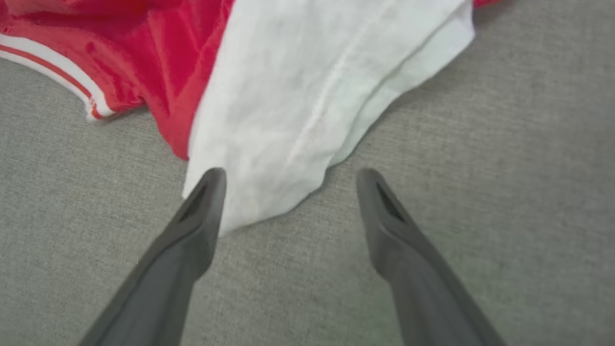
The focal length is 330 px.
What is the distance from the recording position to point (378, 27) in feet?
0.363

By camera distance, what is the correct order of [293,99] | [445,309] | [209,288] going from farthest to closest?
[209,288]
[293,99]
[445,309]

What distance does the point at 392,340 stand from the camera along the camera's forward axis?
13.4 centimetres

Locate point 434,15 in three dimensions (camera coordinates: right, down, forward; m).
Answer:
(0.041, -0.051, 0.106)

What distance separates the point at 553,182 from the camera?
13.3 centimetres

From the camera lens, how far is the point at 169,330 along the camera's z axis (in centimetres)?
6.5

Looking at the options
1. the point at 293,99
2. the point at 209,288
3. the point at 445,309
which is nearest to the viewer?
the point at 445,309

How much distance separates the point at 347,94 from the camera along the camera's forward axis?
123 mm

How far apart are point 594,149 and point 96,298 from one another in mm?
228

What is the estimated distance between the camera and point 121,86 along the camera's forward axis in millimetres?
157

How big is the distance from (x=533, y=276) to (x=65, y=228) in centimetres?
21.2

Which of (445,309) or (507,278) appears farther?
(507,278)

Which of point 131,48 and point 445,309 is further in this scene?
point 131,48

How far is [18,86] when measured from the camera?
0.570 ft

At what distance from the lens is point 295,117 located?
0.406ft

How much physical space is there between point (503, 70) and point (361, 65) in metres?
0.068

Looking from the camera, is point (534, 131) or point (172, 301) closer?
point (172, 301)

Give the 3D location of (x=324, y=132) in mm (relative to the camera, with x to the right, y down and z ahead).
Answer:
(6, -16, 127)

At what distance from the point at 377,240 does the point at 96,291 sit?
0.145 meters

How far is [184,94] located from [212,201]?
0.077 m

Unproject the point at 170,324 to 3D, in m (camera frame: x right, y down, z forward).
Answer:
(-0.027, 0.030, 0.065)

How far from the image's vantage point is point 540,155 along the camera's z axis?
0.442ft

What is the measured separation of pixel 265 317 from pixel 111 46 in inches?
5.95
